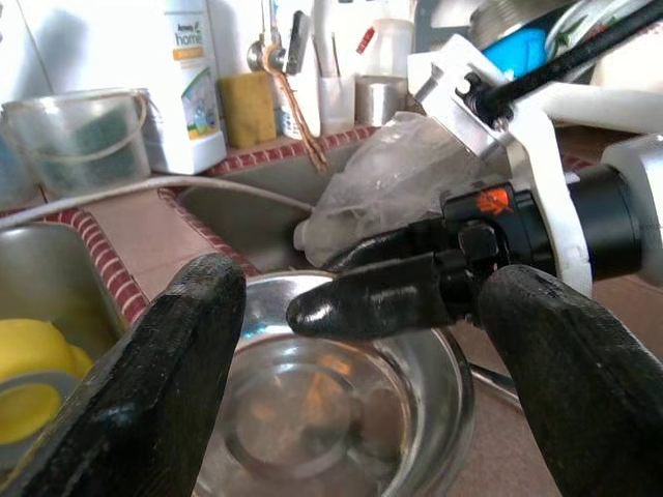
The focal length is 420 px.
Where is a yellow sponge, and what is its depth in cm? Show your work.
Position in the image: (244, 92)
Edge pixels: (242, 74), (255, 144)
Size in the image = sqrt((255 - 242)^2 + (144 - 74)^2) = 71 px
Real size ≈ 9.1 cm
Depth = focal length * real size / size in the image = 420 * 9.1 / 71 = 53.8 cm
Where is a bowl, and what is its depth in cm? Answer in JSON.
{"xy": [321, 416], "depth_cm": 18.3}
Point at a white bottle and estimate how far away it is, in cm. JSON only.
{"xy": [188, 18], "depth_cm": 42.0}
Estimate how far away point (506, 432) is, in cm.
17.1
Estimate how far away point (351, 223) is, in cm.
53.2
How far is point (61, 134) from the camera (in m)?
0.372
